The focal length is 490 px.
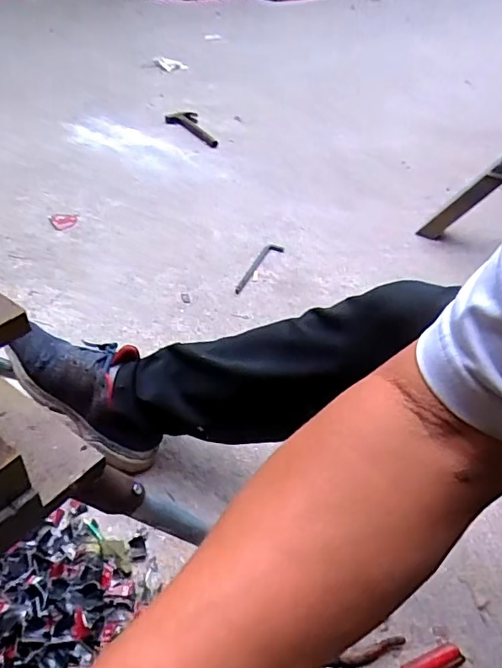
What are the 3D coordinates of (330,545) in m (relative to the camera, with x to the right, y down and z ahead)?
(0.035, 0.092, 0.216)

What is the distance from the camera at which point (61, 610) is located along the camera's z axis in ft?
1.832

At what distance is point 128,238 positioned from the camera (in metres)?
1.217

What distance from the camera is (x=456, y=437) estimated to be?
0.242 metres

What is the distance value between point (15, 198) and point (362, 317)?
1184 mm

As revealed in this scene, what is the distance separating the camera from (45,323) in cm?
97.1

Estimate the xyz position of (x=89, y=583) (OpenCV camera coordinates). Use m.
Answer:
(-0.190, 0.293, 0.588)

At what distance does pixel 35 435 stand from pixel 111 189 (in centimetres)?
112.5

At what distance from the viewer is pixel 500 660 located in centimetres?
57.3

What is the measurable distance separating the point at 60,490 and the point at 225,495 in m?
0.385

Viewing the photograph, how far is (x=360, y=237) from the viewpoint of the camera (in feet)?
4.321

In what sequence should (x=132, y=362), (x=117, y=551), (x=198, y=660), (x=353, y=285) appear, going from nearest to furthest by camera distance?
(x=198, y=660)
(x=117, y=551)
(x=132, y=362)
(x=353, y=285)

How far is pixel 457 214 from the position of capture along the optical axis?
4.008 feet

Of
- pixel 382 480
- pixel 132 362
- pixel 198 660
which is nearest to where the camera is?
pixel 198 660

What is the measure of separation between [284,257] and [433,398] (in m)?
0.967

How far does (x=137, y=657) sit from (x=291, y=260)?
104.7cm

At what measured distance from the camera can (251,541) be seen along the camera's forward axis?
0.731 feet

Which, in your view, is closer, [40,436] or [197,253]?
[40,436]

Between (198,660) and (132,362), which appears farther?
(132,362)

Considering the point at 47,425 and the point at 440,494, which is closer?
the point at 440,494

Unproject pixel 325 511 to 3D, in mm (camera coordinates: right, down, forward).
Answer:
(33, 79, 222)

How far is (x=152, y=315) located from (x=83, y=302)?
0.144m

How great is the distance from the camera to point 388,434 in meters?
0.239
